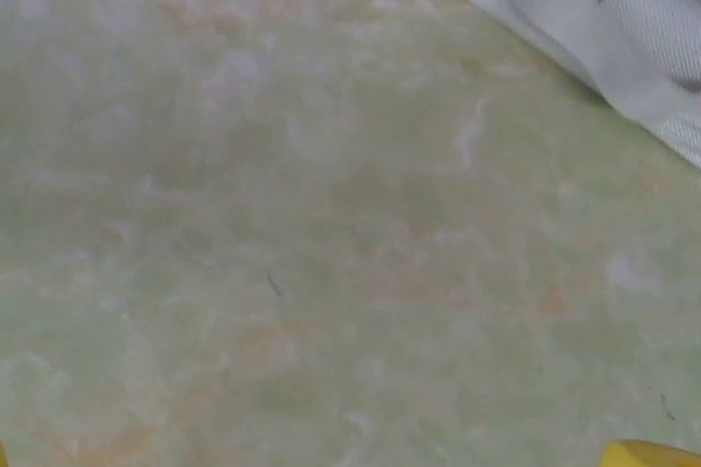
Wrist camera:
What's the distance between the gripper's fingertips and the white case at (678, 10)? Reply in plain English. roughly 272 millimetres
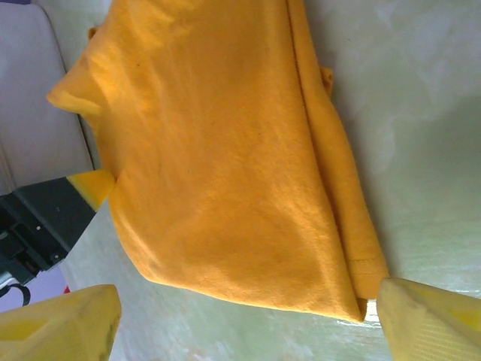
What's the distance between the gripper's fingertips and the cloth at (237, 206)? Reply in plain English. roughly 71 millimetres
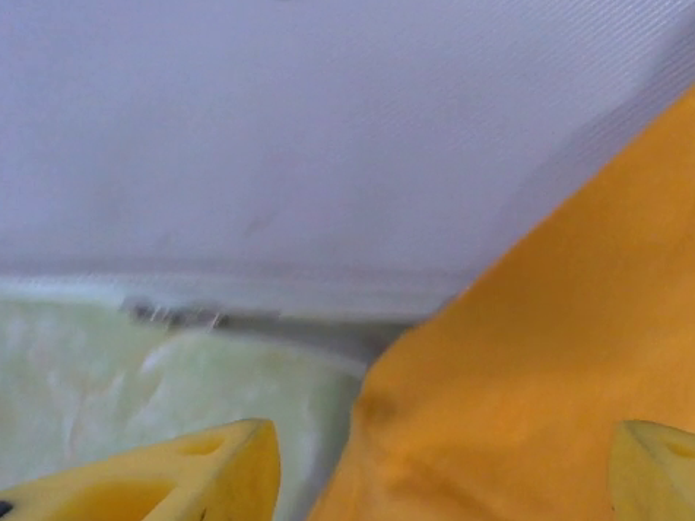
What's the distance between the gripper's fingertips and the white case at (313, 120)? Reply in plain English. roughly 87 millimetres
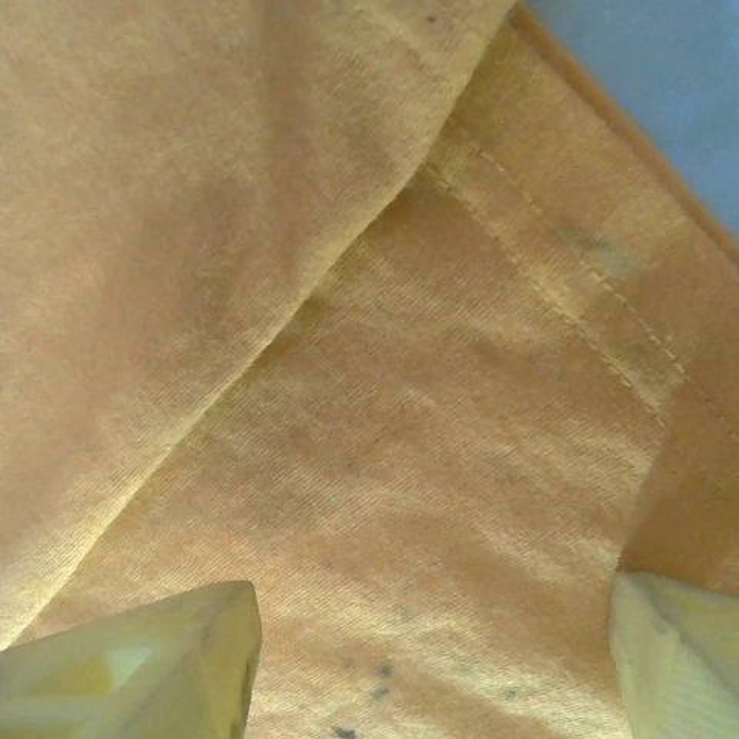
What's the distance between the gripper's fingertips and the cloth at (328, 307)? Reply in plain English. roughly 49 millimetres
